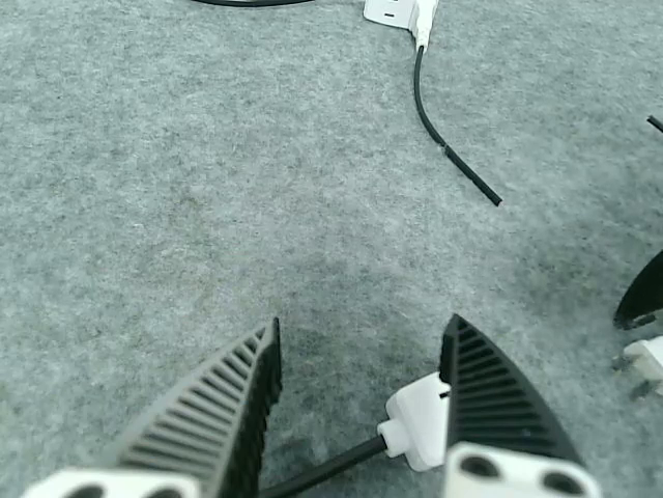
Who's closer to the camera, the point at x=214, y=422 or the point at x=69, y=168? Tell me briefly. Going with the point at x=214, y=422.
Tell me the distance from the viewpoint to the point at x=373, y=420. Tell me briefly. 18cm.
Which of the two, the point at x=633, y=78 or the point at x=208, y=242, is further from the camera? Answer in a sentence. I'd go with the point at x=633, y=78.
